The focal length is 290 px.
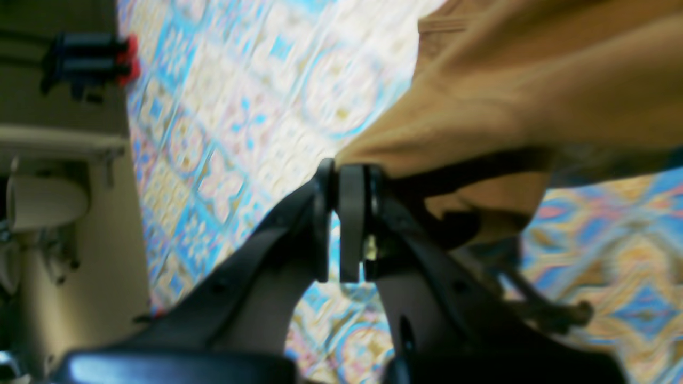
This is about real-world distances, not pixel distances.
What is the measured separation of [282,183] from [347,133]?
0.094m

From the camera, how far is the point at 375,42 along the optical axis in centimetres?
25.1

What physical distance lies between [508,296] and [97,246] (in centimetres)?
296.9

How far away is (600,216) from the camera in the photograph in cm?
17.9

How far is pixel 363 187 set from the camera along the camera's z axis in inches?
3.78

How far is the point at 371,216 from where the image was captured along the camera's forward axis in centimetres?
9.4

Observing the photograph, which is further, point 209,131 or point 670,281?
point 209,131

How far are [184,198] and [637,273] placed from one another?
0.465 m

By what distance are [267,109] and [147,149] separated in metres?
0.256

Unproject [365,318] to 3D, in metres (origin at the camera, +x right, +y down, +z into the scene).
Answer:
(0.017, 0.114, 0.266)

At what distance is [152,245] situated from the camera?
0.452 metres

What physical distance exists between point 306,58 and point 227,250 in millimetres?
246

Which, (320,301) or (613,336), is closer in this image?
(613,336)

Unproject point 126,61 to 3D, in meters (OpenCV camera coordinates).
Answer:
(-0.362, -0.221, 0.472)

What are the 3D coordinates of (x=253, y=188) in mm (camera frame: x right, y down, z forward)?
(-108, -8, 335)

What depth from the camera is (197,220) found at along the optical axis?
39.1 centimetres

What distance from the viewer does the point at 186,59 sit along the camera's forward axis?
0.391m

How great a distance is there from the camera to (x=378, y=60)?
9.86 inches

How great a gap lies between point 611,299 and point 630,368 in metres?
0.043

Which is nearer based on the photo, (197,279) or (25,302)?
(197,279)

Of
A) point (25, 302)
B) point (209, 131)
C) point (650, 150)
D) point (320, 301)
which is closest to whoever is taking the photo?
point (650, 150)

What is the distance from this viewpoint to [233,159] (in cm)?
34.9

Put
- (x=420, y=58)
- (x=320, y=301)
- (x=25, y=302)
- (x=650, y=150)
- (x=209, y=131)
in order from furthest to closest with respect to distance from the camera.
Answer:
(x=25, y=302), (x=209, y=131), (x=320, y=301), (x=420, y=58), (x=650, y=150)
